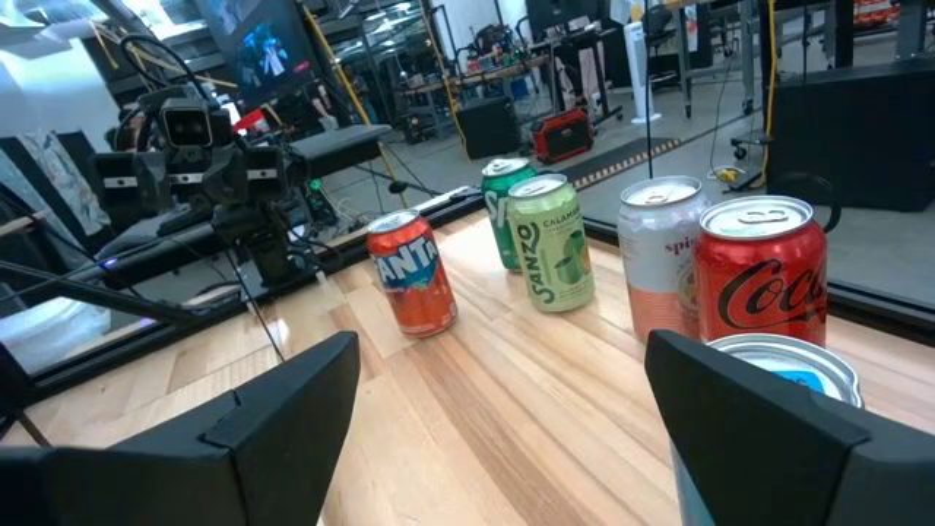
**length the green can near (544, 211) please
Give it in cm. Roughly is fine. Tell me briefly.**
Approximately 13 cm.

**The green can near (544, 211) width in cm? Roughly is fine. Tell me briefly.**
6 cm or so.

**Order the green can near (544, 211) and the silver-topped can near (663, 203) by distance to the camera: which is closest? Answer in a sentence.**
The silver-topped can is the nearer one.

